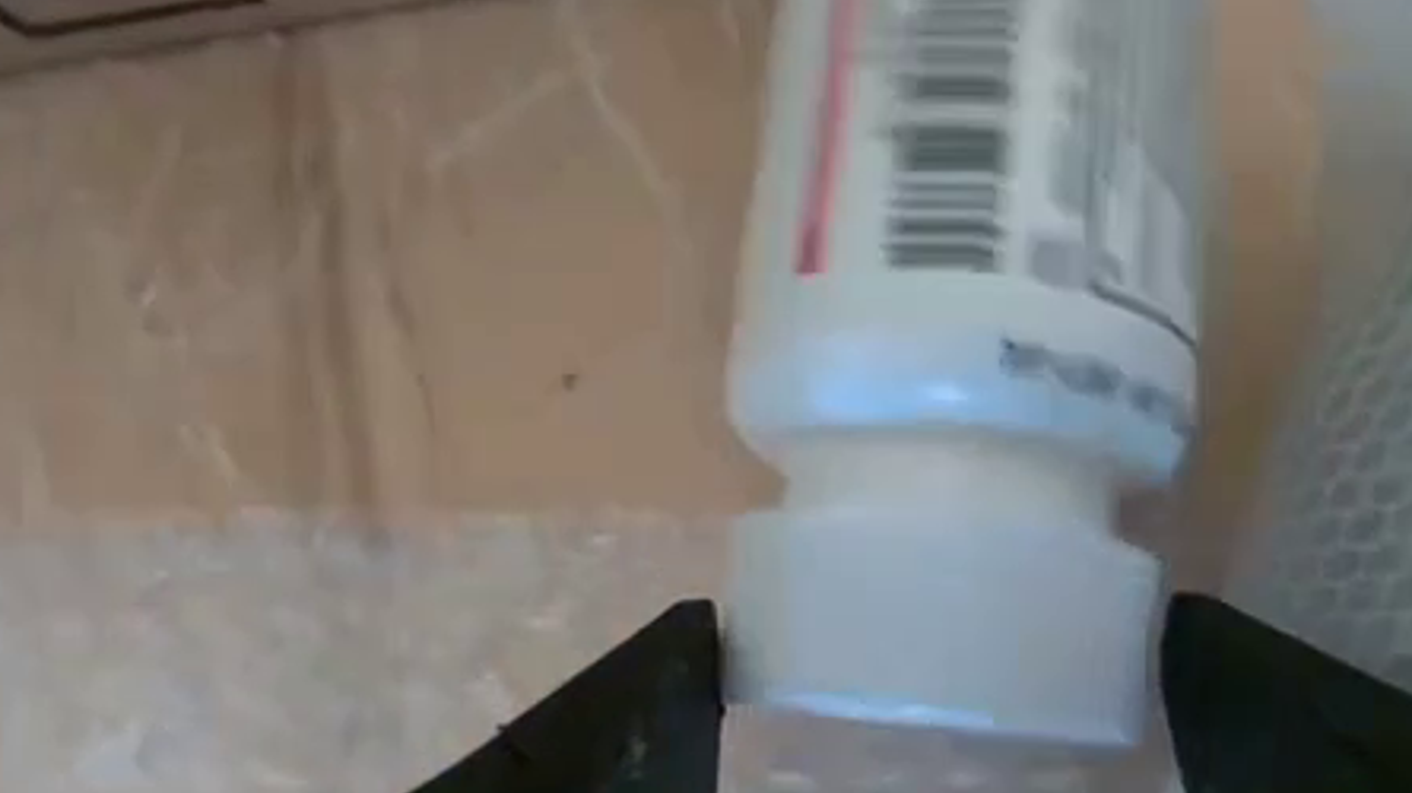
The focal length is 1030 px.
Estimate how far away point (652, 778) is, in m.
0.079
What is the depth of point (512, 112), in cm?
15.5
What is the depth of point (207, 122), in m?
0.159
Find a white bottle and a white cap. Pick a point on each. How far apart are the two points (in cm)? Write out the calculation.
White bottle: pixel (969, 277), depth ~ 9.1 cm
White cap: pixel (963, 620), depth ~ 9.0 cm
Difference across the image ~ 3.0 cm
Depth difference = 9.1 - 9.0 = 0.1 cm
Total distance = sqrt(difference across the image**2 + depth difference**2) = sqrt(3.0**2 + 0.1**2) = 3.0 cm
